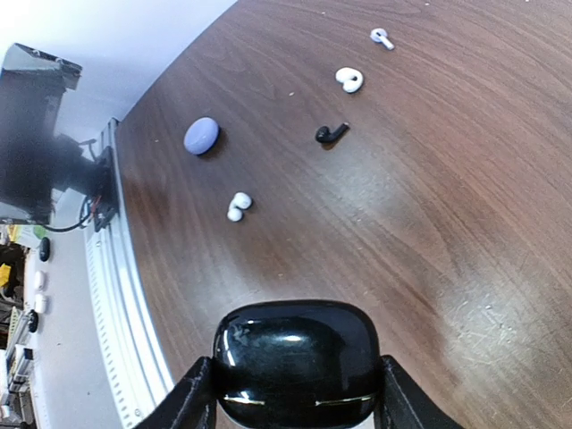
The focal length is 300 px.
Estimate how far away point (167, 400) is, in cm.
6.3
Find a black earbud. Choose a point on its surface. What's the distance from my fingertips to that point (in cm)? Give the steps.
Where the fingertips would meet: pixel (295, 374), depth: about 9.2 cm
Black earbud: pixel (326, 138), depth: about 26.9 cm
Forward = object depth - fingertip depth = 26.9 - 9.2 = 17.7 cm
Right of the fingertips: about 3.1 cm
Down from the fingertips: about -12.2 cm
Total distance = sqrt(forward^2 + right^2 + down^2) = sqrt(17.7^2 + 3.1^2 + (-12.2)^2) = 21.7 cm
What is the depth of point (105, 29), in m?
0.456
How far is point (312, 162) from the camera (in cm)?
27.5
